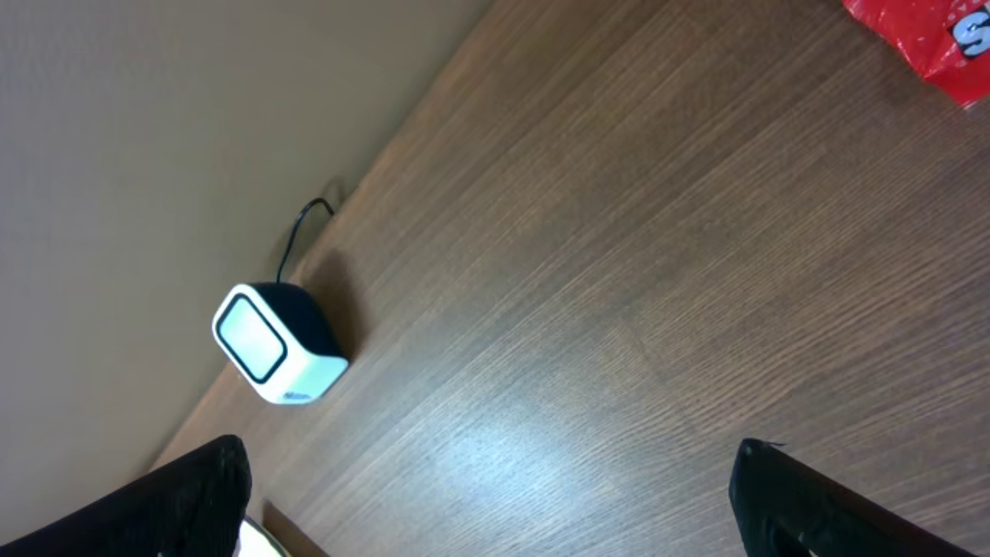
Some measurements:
### My fingers vs the red pouch: how far apart, left to right, in cm? Leave out the unit. Positive means left.
-22.9

### Compute the distance along the gripper's forward axis from the finger tips to the red pouch. In cm, please. Leave out the unit.
21.7

